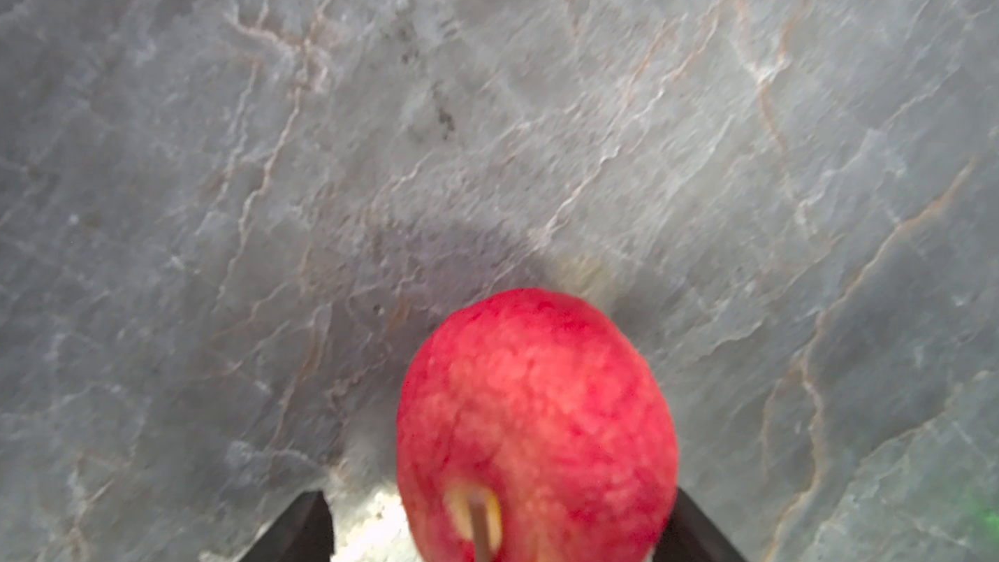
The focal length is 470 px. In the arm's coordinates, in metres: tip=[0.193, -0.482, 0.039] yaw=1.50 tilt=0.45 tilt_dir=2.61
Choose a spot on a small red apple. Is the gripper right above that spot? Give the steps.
Small red apple: at (534, 456)
Where the gripper would land: (473, 524)
Error right in the image ≈ 0.004 m
Error up in the image ≈ 0.023 m
Image right, in the arm's axes = (cos(yaw), sin(yaw)) = (cos(1.50), sin(1.50)) = (0.071, 0.997)
Image up, in the arm's axes = (-sin(yaw), cos(yaw)) = (-0.997, 0.071)
Move = error right × image right + error up × image up = 0.004 × (0.071, 0.997) + 0.023 × (-0.997, 0.071) = (-0.023, 0.006) m
Target = tip + move = (0.193, -0.482) + (-0.023, 0.006) = (0.170, -0.476) m
Distance to move = √((-0.023)² + 0.006²) = 0.024 m
Lined up (within 0.02 m)? 0.024 ≥ 0.02, so no
